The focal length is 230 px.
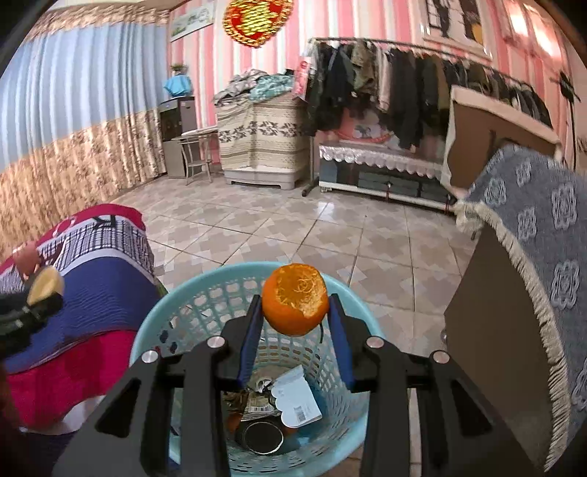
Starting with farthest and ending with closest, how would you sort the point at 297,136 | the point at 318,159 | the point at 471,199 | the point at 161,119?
the point at 161,119, the point at 318,159, the point at 297,136, the point at 471,199

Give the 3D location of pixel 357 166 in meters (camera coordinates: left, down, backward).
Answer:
(-0.507, -0.600, -1.700)

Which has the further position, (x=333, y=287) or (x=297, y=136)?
(x=297, y=136)

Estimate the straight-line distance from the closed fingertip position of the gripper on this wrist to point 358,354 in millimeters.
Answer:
63

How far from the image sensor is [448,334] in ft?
1.981

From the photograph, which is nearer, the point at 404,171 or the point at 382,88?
the point at 382,88

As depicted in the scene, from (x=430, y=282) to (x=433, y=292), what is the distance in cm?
7.1

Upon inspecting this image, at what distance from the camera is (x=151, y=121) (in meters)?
2.162

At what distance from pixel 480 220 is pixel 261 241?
3.478 ft

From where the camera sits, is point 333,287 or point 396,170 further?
point 396,170

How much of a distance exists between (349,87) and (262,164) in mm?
971

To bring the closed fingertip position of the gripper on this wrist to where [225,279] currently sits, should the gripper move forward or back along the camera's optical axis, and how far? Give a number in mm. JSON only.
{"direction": "forward", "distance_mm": 146}

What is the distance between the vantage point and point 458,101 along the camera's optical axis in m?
0.920

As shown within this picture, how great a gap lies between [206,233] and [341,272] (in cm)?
85.7

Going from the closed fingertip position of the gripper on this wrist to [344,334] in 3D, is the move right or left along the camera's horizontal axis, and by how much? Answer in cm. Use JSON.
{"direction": "right", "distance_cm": 1.8}

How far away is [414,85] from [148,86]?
9.570 feet

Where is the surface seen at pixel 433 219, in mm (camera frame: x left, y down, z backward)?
(-1071, -165, -1496)

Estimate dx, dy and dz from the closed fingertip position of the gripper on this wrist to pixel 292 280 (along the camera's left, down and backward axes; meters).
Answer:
(0.002, -0.017, 0.019)

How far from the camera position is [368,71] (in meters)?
1.152

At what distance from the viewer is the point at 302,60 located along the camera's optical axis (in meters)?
1.299

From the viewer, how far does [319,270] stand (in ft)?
3.437

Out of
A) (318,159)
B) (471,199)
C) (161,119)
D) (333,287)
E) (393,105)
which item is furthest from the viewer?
(161,119)

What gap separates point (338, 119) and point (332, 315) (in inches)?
77.87

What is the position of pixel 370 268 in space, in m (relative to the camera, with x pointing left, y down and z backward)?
(-0.367, 0.135, -1.045)

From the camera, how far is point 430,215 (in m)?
1.557

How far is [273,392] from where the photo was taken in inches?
10.81

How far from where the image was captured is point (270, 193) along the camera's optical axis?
188.0 centimetres
